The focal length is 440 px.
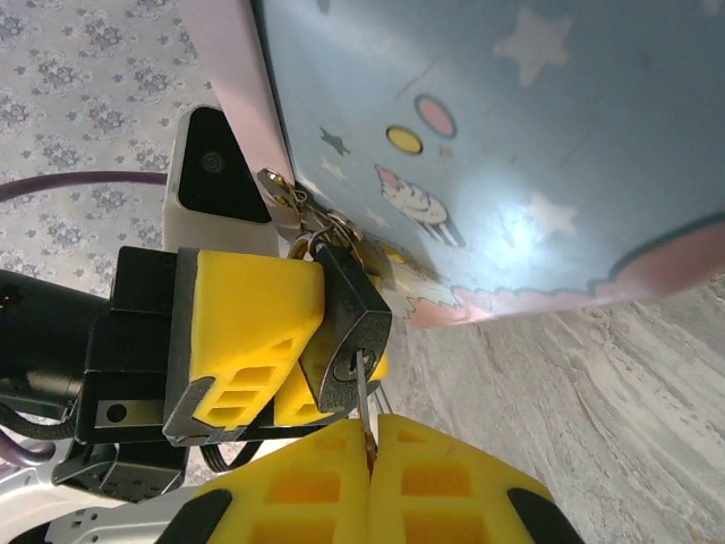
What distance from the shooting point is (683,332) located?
0.470 feet

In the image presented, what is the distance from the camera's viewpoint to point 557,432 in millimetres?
213

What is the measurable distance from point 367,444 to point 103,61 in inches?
29.47

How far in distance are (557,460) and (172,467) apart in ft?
0.69

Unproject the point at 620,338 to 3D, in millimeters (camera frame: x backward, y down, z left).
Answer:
(-172, 26, -101)

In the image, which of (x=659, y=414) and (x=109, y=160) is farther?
(x=109, y=160)

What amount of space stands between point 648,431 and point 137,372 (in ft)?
0.59

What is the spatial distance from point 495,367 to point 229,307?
0.22 metres

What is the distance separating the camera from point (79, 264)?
0.67 metres

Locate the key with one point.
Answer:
[363,398]

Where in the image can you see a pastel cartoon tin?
(487, 136)

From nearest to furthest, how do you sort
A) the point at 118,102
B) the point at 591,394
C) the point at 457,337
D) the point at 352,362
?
the point at 352,362 → the point at 591,394 → the point at 457,337 → the point at 118,102

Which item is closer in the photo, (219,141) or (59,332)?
(219,141)

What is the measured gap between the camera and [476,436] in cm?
31.2

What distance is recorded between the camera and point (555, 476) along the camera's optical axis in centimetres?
21.3

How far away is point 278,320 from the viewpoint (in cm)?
10.6

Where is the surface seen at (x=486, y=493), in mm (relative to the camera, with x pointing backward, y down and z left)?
(-62, 31, -17)

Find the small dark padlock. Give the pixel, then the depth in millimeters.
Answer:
(351, 323), 101 millimeters

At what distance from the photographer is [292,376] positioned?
0.13 meters

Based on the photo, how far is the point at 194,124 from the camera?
16.5cm
